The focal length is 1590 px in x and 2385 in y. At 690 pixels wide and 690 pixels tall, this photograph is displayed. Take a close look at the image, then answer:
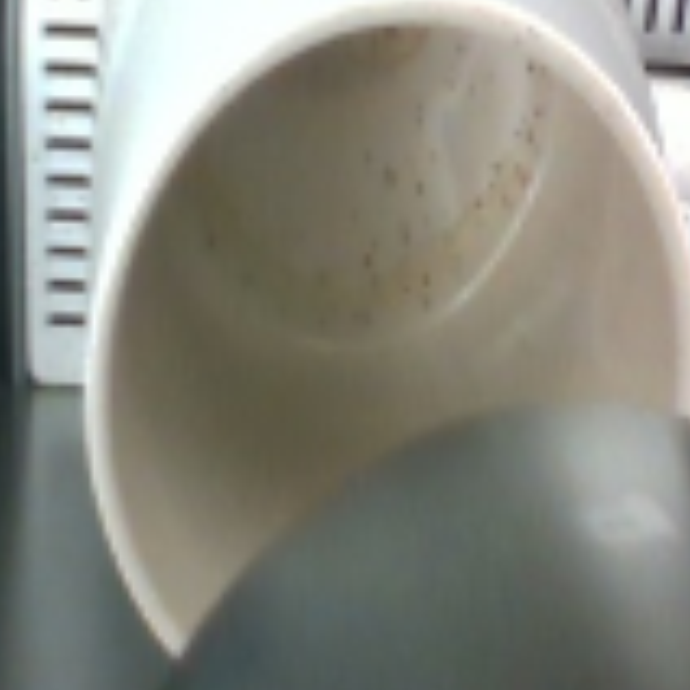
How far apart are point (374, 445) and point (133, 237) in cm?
9.4

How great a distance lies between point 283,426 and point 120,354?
6.7 cm

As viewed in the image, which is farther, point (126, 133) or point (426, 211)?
point (426, 211)

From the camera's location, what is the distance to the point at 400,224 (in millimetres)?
331

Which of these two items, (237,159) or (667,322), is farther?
(237,159)

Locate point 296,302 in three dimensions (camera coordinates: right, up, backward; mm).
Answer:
(-10, 6, -332)

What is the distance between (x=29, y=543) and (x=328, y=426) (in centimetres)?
6.2

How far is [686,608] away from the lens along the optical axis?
0.448ft

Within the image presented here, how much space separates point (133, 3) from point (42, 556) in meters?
0.077

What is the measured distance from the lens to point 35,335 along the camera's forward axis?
1.137 ft

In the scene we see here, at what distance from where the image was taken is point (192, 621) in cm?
26.8

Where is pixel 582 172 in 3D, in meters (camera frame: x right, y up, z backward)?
(0.044, 0.021, -0.300)

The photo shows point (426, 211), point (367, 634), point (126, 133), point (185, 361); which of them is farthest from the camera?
point (426, 211)

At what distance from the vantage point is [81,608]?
30.5 cm

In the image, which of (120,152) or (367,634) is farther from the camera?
(120,152)

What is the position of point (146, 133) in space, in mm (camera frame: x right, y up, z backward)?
(-30, 21, -241)

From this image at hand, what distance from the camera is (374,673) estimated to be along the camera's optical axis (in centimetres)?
13.7

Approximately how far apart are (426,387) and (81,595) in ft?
0.245

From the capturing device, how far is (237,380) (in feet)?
1.042

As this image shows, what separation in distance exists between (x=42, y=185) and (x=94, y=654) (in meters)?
0.073

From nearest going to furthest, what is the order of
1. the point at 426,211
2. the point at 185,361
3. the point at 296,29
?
the point at 296,29 → the point at 185,361 → the point at 426,211

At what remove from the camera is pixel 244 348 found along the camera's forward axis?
32.4 cm

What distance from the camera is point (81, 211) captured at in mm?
336
